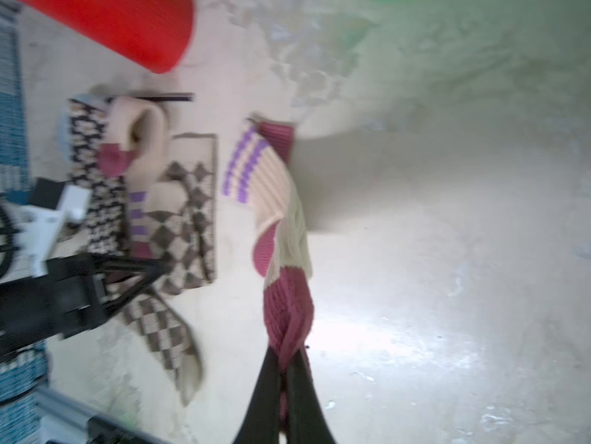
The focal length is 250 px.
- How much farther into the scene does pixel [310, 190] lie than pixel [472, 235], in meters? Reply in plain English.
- By about 0.048 meters.
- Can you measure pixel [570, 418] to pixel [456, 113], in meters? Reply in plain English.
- Somewhere around 0.218 meters.
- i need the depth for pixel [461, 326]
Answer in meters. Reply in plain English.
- It's about 0.207 meters away.
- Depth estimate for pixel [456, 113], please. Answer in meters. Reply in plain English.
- Roughly 0.201 meters.
